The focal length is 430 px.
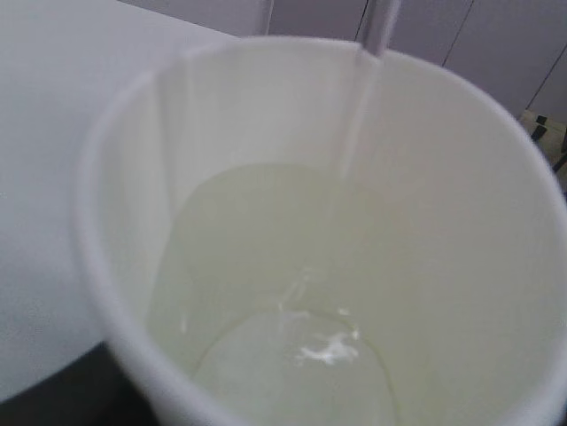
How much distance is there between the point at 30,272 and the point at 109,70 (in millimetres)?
236

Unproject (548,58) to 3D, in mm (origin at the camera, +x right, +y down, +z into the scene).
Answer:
(1067, -564, 1769)

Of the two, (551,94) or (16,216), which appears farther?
(551,94)

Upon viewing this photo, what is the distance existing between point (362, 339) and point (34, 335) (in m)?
0.15

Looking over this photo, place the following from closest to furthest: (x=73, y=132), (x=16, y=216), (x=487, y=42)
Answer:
(x=16, y=216) → (x=73, y=132) → (x=487, y=42)

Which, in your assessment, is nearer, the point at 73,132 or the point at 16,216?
the point at 16,216

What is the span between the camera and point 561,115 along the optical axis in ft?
6.32

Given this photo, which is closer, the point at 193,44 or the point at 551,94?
the point at 193,44

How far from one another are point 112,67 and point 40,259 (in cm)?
23.6

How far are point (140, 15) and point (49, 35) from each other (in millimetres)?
122

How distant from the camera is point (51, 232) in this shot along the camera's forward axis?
0.25m

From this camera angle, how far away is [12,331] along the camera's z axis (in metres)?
0.20

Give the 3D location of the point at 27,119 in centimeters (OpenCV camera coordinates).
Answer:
(-18.7, -5.8, 32.1)

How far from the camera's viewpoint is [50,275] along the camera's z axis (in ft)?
0.74

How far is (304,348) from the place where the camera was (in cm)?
15.7

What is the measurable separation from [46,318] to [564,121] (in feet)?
7.31

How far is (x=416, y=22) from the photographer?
1.72 m

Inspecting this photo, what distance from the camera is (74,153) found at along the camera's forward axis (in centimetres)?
30.4

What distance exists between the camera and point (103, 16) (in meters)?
0.49

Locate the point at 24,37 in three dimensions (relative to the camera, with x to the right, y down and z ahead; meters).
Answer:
(-0.241, -0.149, 0.409)

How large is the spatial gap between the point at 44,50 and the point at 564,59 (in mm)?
1965

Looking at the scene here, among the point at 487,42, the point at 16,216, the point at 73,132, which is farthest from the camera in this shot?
the point at 487,42

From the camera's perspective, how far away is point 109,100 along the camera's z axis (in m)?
0.36
